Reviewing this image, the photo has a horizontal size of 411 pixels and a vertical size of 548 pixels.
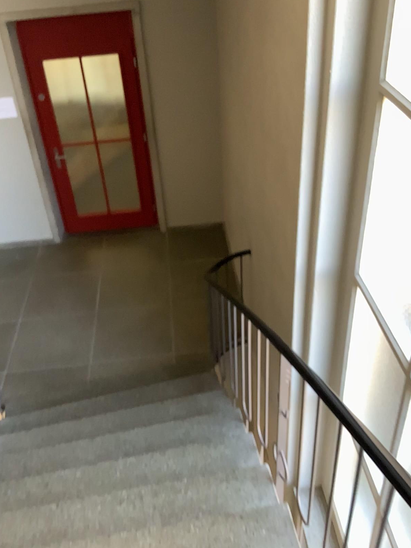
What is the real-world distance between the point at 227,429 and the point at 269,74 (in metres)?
2.03

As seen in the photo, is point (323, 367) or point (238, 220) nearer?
point (323, 367)

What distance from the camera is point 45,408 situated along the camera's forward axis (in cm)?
404

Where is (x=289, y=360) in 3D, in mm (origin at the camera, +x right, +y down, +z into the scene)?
(365, 372, 2412)

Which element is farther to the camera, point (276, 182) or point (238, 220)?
point (238, 220)

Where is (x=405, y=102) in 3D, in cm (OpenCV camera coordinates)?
(68, -58, 187)

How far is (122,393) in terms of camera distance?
13.6ft

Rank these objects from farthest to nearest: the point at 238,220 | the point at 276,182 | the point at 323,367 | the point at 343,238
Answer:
the point at 238,220 → the point at 323,367 → the point at 276,182 → the point at 343,238

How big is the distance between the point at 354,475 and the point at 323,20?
1.75 m

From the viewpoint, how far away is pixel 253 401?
3265 mm

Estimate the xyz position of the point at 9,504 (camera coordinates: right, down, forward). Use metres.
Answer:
(-0.99, 1.16, 2.81)

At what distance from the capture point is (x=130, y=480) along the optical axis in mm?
2908

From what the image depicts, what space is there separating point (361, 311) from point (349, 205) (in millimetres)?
568

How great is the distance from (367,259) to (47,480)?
2041 millimetres

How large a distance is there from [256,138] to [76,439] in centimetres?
228

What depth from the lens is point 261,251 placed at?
155 inches

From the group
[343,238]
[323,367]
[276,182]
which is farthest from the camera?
[323,367]

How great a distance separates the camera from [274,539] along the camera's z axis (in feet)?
7.72

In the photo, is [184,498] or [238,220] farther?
[238,220]

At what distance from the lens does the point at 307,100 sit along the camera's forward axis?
7.66 ft

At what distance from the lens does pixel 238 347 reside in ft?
11.0

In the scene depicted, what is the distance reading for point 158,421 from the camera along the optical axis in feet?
11.7

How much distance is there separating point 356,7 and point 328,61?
0.21m
